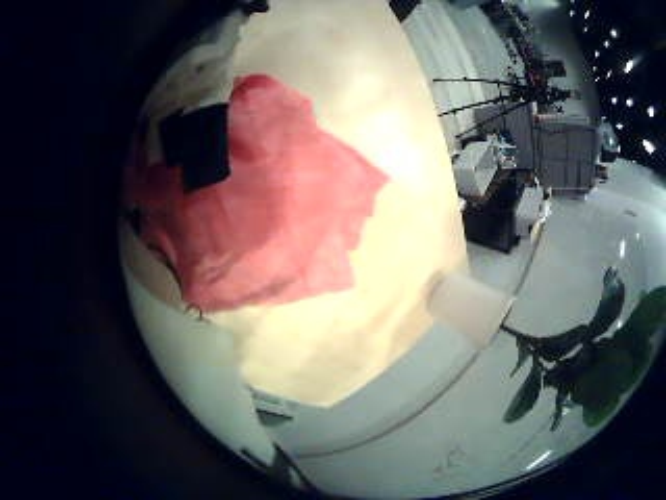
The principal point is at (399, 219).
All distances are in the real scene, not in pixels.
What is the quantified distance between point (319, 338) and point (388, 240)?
25.5 centimetres

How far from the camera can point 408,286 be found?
0.372 m

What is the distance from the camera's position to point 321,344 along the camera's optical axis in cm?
25.4

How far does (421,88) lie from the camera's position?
271 millimetres

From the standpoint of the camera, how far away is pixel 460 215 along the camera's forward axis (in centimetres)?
44.6

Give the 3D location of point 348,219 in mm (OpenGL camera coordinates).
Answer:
(-66, 0, -196)

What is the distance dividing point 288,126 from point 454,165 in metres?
1.244

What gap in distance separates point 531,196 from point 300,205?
134.5 centimetres

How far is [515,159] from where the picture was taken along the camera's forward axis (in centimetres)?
150.5

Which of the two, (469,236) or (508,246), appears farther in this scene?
(469,236)

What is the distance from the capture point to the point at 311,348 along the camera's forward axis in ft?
0.790

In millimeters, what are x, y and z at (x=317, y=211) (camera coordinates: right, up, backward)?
(-88, 9, -155)

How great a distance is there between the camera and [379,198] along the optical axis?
0.900 feet

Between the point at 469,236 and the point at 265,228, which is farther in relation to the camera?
the point at 469,236

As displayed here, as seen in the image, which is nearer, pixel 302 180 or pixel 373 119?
pixel 302 180

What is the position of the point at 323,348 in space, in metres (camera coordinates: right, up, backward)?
(-0.168, -0.284, -0.258)

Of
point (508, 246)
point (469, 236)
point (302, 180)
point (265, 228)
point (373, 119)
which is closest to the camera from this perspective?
point (265, 228)

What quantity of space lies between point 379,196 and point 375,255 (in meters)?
0.111

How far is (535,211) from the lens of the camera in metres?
0.831

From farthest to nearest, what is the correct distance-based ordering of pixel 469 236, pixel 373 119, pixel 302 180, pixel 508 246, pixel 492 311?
pixel 469 236 → pixel 508 246 → pixel 492 311 → pixel 373 119 → pixel 302 180

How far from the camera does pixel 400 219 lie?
313mm

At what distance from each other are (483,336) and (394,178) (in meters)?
0.417

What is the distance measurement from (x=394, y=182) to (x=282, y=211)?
0.648 feet
